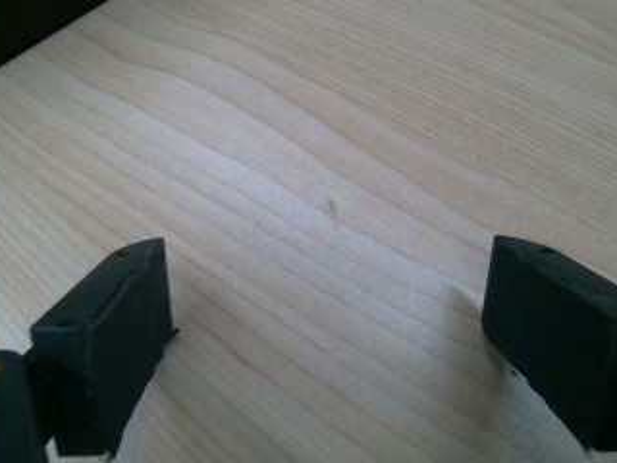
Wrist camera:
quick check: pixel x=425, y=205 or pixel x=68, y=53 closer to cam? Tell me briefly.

That's pixel x=425, y=205.

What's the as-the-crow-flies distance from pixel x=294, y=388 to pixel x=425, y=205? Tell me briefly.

6.2 cm or so.

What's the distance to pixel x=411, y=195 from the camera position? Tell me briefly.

Somewhere near 12.3 cm.

